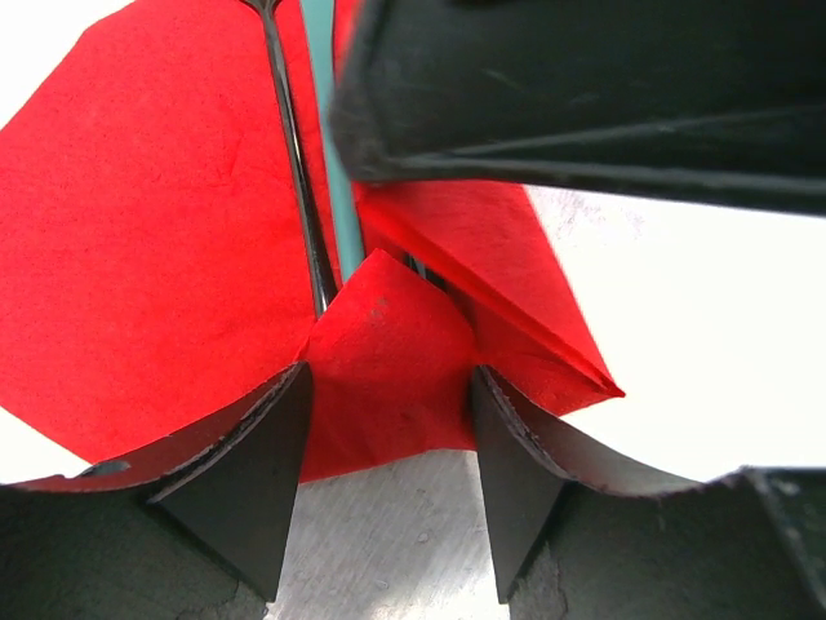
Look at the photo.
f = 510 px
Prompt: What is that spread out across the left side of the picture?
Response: It is a piece of red cloth.

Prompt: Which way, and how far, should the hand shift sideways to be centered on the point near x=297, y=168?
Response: left: 0.031 m

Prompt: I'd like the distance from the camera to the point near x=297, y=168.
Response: 0.159 m

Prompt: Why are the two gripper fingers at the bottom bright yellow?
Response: The gripper fingers aren't yellow; they are black or dark grey.

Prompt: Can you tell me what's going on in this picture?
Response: Dark gripper fingers reach toward a folded red cloth holding thin black and teal sticks or handles on a pale surface, with a large dark blurry object at the upper right.

